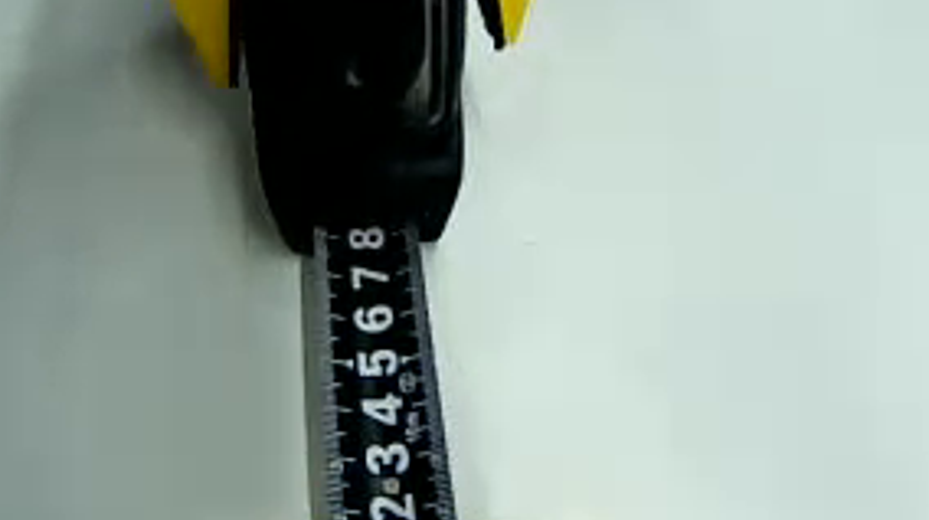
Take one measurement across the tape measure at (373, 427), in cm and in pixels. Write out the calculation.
Actual size ≈ 2.3 cm
Opposite edges: (319, 433), (440, 420)
Apparent size = √((440 - 319)² + (433 - 420)²) = 122 px
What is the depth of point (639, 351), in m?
0.146
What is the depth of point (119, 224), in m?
0.171
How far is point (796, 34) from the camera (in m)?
0.210
